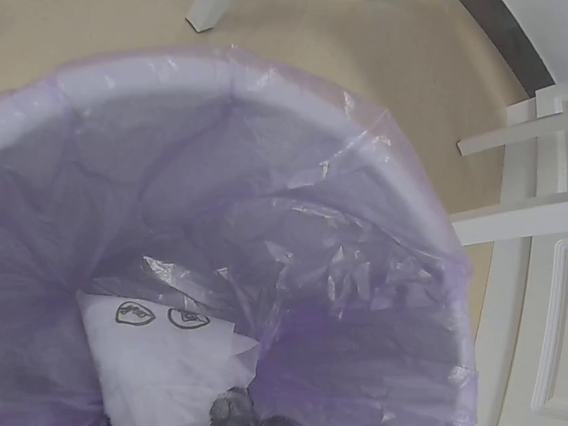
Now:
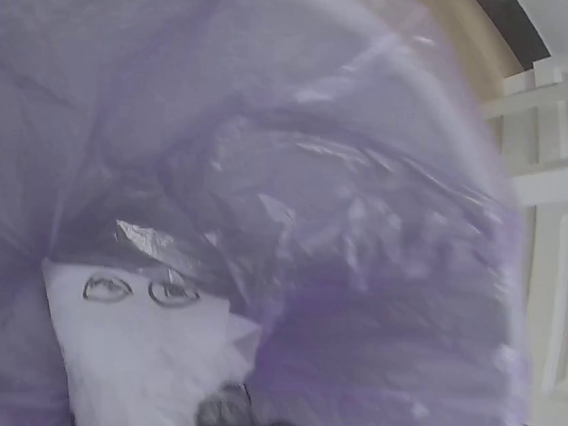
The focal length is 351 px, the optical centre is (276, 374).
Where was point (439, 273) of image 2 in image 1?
[401, 307]
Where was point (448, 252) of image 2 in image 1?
[406, 292]
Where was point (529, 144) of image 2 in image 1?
[528, 173]
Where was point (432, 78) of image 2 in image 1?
[391, 163]
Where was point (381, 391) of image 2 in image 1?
[358, 400]
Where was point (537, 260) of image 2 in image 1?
[531, 283]
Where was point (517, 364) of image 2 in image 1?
[467, 381]
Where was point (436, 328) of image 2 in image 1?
[401, 350]
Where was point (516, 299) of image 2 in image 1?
[463, 329]
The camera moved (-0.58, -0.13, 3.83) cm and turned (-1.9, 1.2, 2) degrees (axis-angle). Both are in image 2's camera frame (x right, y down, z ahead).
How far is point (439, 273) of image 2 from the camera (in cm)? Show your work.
Match in image 1: (401, 307)
Lens distortion: too large to triangulate
Estimated depth ≈ 12.1 cm
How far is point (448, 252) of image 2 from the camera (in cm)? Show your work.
Match in image 1: (406, 292)
Lens distortion: too large to triangulate
Estimated depth ≈ 11.4 cm
